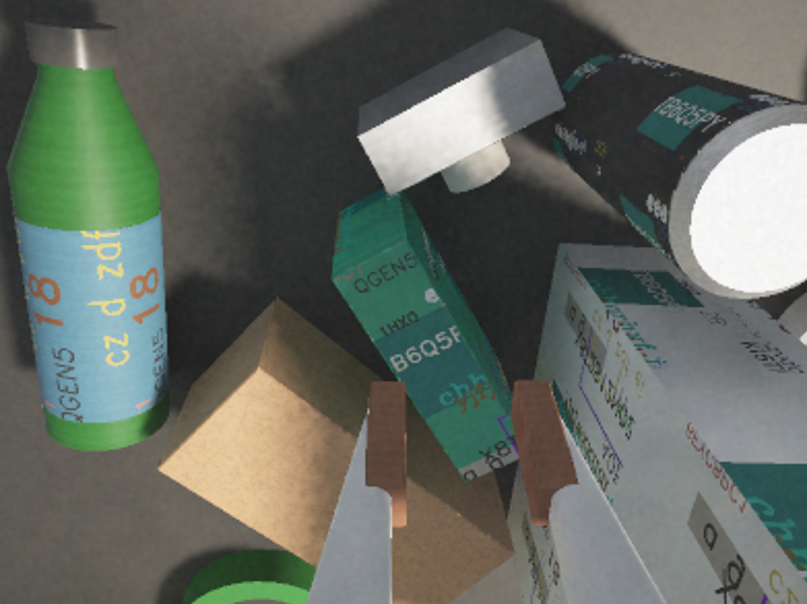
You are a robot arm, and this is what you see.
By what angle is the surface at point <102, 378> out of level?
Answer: 18 deg
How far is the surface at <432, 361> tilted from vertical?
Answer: 90 deg
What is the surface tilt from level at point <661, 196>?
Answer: 90 deg
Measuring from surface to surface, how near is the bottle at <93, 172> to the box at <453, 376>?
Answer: 7 cm
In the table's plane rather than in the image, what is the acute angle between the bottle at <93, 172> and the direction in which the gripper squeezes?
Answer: 83 deg
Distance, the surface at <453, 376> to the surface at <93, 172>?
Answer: 15 cm
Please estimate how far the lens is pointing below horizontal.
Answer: 64 deg
